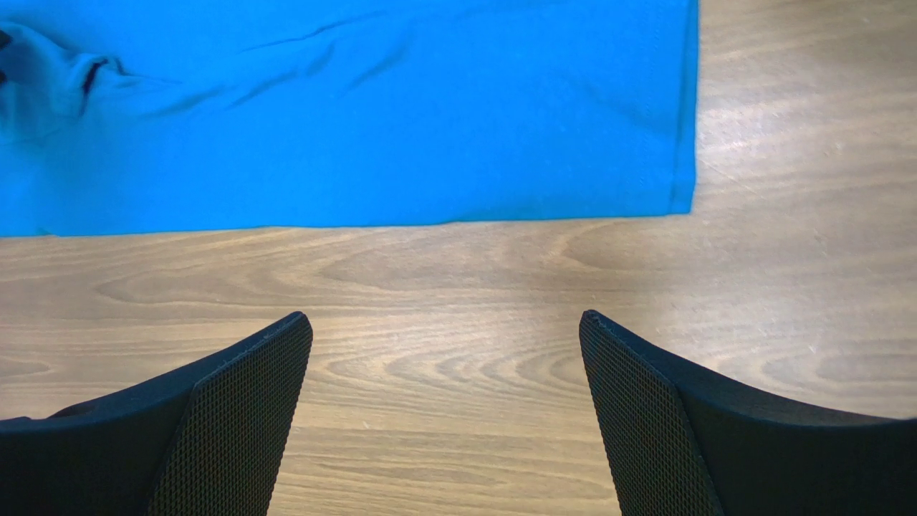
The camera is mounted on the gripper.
Robot, how far forward along the gripper's axis is the blue cloth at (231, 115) from your fingertips? About 19.6cm
Which way to the blue cloth from the tool tip, left or right? Left
